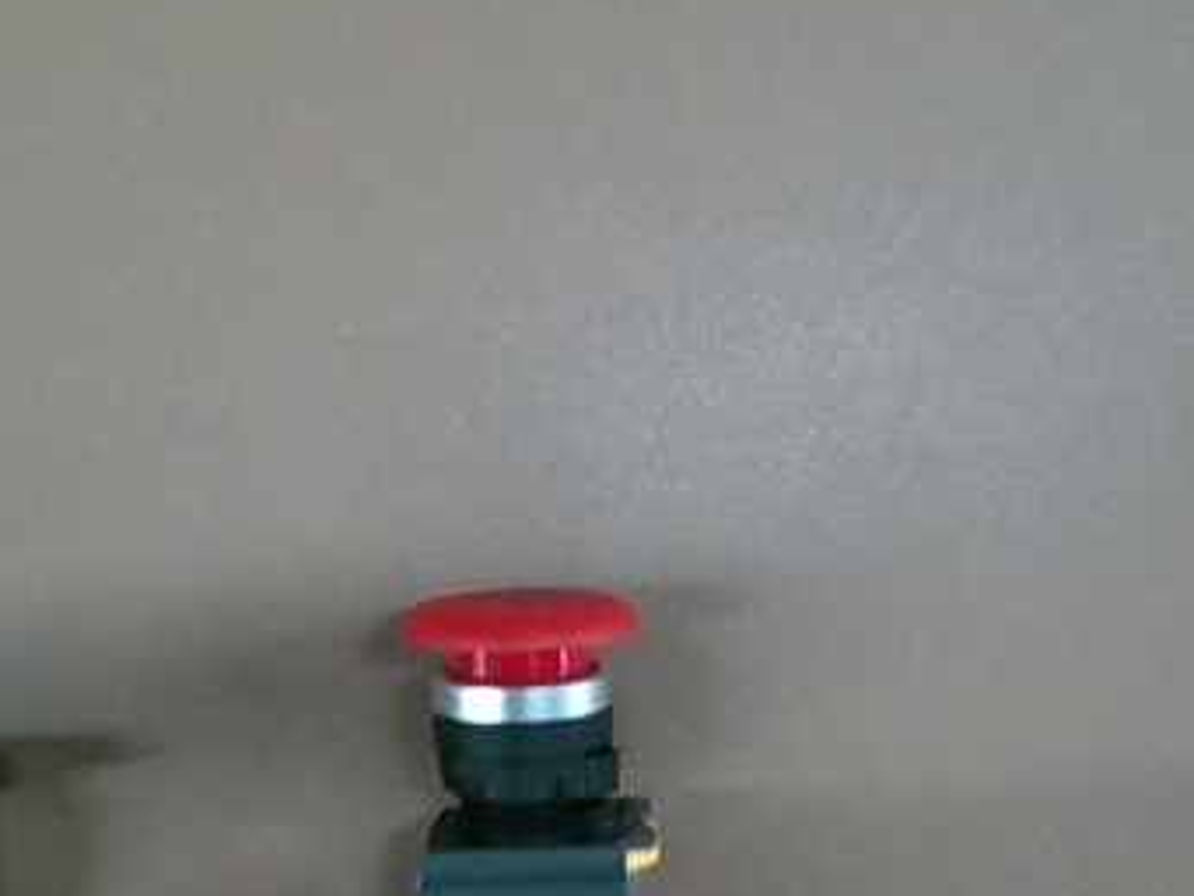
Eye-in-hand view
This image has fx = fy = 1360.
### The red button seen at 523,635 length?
The physical length of the red button seen at 523,635 comes to roughly 3.6cm.

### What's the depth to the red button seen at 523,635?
The red button seen at 523,635 lies at roughly 21.8cm from the camera.

